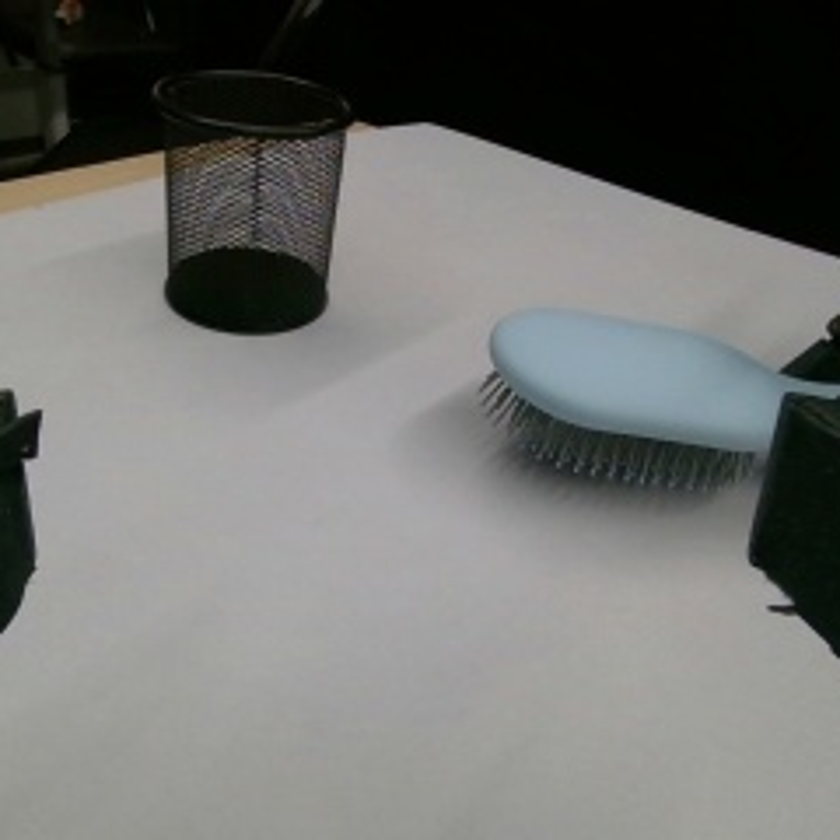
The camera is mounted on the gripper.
[INFO] the cup overall length: 12.7 cm
[INFO] the cup width across: 7.5 cm
[INFO] more remote of the cup and the brush: the cup
